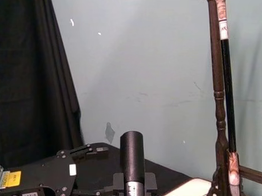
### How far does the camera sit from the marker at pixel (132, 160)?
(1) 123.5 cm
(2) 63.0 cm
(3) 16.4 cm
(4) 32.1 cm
3

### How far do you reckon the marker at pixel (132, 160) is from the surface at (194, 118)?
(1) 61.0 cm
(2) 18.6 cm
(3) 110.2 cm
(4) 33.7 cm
4

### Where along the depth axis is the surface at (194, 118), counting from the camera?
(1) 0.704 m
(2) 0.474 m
2

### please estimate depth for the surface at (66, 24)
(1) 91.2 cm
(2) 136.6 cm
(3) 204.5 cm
1

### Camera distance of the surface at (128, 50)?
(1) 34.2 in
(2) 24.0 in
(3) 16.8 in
2

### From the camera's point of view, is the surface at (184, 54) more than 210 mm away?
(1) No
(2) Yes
2

